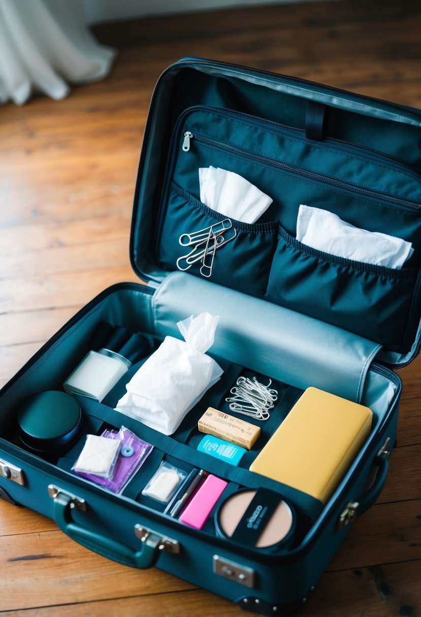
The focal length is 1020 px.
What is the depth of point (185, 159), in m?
1.132
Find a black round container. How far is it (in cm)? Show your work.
Pixel: (49, 422)
Opposite edges: (28, 448), (72, 397)
Size in the image = sqrt((72 - 28)^2 + (448 - 397)^2) = 67 px
Actual size: about 7.0 cm
Depth = focal length * actual size / size in the image = 1020 * 7.0 / 67 = 106.6 cm
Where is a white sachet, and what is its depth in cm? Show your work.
Pixel: (173, 377)
Opposite edges: (141, 421), (217, 316)
Size in the image = sqrt((217 - 141)^2 + (421 - 316)^2) = 130 px
Actual size: about 13.7 cm
Depth = focal length * actual size / size in the image = 1020 * 13.7 / 130 = 107.5 cm
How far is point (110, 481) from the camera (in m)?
1.023
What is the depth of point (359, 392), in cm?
108.1
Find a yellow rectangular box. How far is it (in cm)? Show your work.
Pixel: (315, 443)
Opposite edges: (273, 479), (357, 403)
Size in the image = sqrt((357 - 273)^2 + (479 - 403)^2) = 113 px
Actual size: about 11.3 cm
Depth = focal length * actual size / size in the image = 1020 * 11.3 / 113 = 102.0 cm
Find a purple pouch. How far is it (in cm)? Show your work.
Pixel: (123, 460)
Opposite edges: (105, 487), (137, 437)
Size in the image = sqrt((137 - 105)^2 + (487 - 437)^2) = 59 px
Actual size: about 6.1 cm
Depth = focal length * actual size / size in the image = 1020 * 6.1 / 59 = 105.5 cm
